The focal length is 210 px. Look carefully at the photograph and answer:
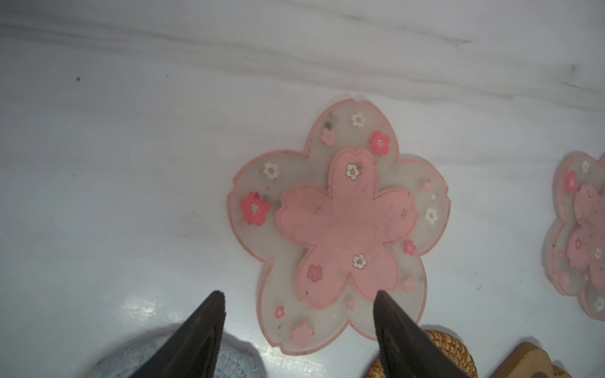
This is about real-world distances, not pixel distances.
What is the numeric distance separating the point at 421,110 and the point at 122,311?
0.217m

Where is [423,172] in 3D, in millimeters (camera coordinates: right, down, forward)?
(90, -8, 154)

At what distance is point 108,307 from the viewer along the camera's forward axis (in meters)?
0.111

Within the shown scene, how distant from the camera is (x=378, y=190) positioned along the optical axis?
14.6 centimetres

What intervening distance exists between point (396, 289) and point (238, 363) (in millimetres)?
113

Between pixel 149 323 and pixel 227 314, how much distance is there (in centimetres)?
4.1

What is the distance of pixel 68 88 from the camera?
0.342ft

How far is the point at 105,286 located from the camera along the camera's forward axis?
11.1 cm

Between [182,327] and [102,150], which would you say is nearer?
[182,327]

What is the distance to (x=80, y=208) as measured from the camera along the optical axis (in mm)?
107

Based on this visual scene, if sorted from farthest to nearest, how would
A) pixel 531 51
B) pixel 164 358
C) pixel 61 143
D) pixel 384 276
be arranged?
pixel 531 51
pixel 384 276
pixel 61 143
pixel 164 358

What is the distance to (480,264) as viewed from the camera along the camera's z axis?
170mm

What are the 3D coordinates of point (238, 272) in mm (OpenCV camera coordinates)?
(-36, 49, 126)

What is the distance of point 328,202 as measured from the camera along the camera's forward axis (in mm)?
137

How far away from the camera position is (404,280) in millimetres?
154

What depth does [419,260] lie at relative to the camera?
0.156 m

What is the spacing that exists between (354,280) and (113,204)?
147 mm

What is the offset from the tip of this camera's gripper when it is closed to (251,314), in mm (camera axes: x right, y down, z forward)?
(-28, 23, 35)

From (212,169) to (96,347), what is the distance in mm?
104

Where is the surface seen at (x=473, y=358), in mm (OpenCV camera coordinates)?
(141, 132, 171)

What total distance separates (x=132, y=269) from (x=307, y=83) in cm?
13.9

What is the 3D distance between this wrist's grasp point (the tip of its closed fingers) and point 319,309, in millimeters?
53

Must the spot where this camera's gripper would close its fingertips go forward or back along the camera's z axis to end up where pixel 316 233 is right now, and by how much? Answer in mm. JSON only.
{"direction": "forward", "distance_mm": 42}

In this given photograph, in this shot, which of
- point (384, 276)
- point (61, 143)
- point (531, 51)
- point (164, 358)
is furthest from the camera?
point (531, 51)

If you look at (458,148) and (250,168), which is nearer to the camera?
(250,168)

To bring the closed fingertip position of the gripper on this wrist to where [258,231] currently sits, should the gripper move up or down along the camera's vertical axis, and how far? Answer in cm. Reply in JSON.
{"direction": "up", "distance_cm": 2.5}

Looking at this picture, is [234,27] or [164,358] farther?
[234,27]
